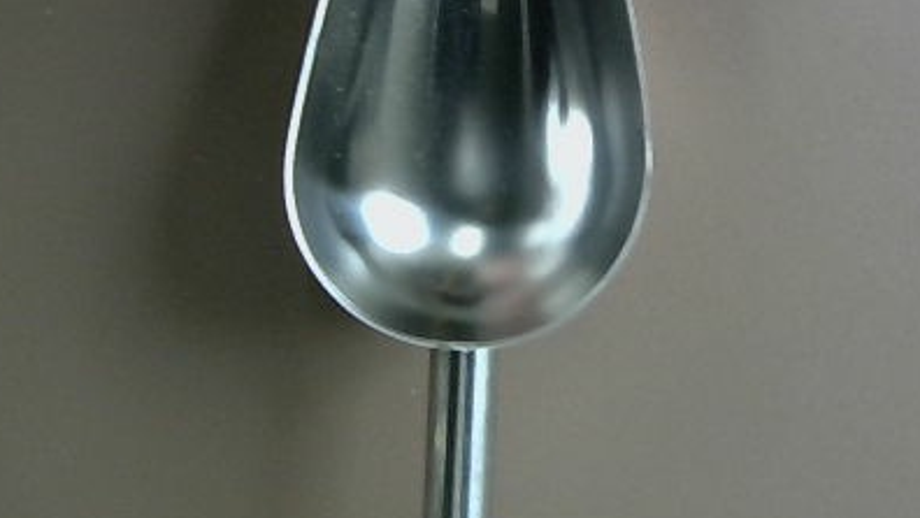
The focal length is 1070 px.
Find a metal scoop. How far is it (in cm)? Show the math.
Position in the image: (470, 140)
Opposite edges: (289, 202), (603, 278)
Span in the image = √((603 − 289)² + (278 − 202)²) = 323 px
True span ≈ 8.6 cm
Depth = focal length × true span ÷ span in the image = 1070 × 8.6 ÷ 323 = 28.5 cm
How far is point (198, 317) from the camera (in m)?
0.327
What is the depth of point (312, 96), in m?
0.288
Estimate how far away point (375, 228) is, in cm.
29.5
